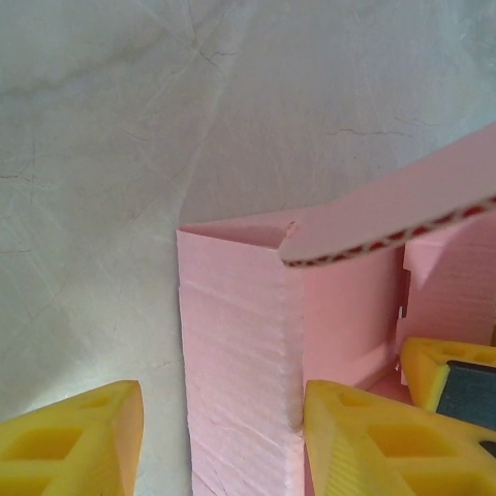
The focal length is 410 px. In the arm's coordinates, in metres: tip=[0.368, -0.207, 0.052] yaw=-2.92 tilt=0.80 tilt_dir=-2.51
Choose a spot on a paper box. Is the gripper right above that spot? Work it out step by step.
Paper box: at (295, 297)
Where the gripper would land: (146, 361)
Gap right in the picture: about 0.010 m
Gap up in the picture: about 0.025 m
Picture right, in the arm's axes = (cos(yaw), sin(yaw)) = (cos(-2.92), sin(-2.92)) = (-0.976, -0.220)
Picture up, in the arm's axes = (-sin(yaw), cos(yaw)) = (0.220, -0.976)
Move = gap right * picture right + gap up * picture up = 0.010 * (-0.976, -0.220) + 0.025 * (0.220, -0.976) = (-0.004, -0.027) m
Target = tip + move = (0.368, -0.207) + (-0.004, -0.027) = (0.364, -0.234) m
Length of the move = sqrt((-0.004)^2 + (-0.027)^2) = 0.027 m
Lined up (within 0.02 m)? 0.027 >= 0.02, so no
